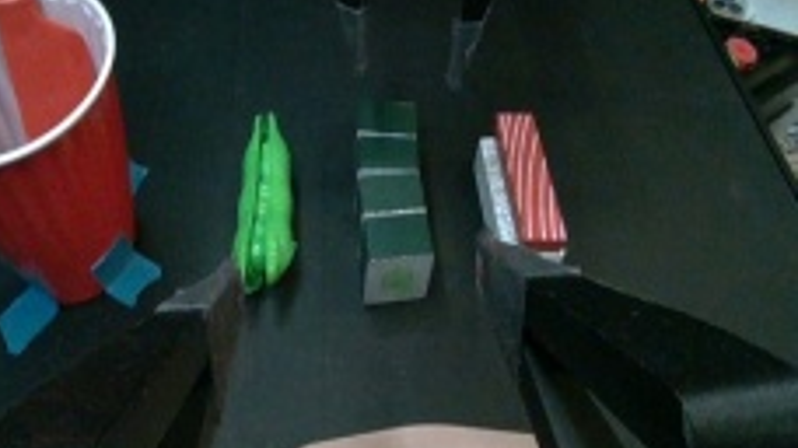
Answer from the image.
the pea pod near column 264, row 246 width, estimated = 0.033 metres
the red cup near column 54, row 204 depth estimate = 0.273 metres
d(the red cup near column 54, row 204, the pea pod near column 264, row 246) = 0.116 metres
